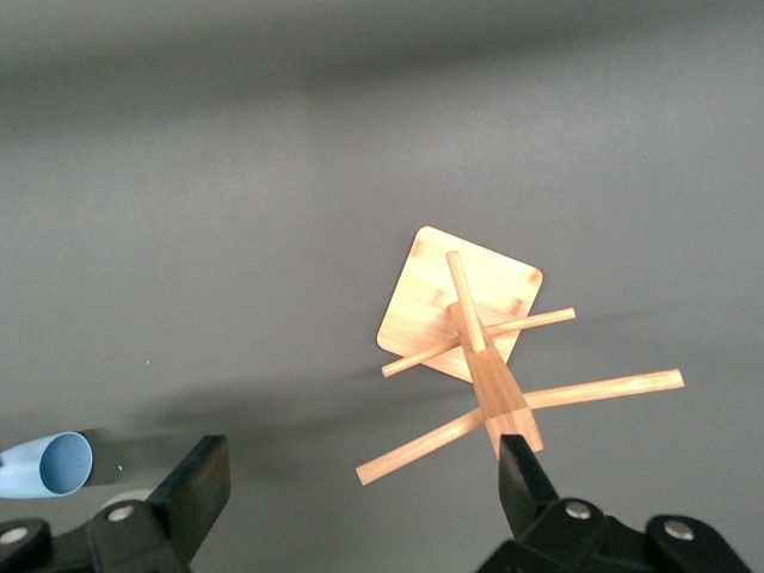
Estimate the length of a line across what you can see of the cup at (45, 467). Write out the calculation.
Physical span ≈ 7.2 cm
Endpoints: (44, 437), (47, 496)
Span in pixels = √((47 - 44)² + (496 - 437)²) = 59 px
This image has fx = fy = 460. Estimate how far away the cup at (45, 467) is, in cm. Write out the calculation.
Depth = focal length × physical span / span in pixels = 460 × 7.2 / 59 = 56.1 cm
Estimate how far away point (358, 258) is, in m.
0.578
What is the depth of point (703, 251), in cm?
55.1
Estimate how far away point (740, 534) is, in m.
0.591
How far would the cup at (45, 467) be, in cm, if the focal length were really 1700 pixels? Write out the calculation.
Depth = focal length × physical span / span in pixels = 1700 × 7.2 / 59 = 207.5 cm
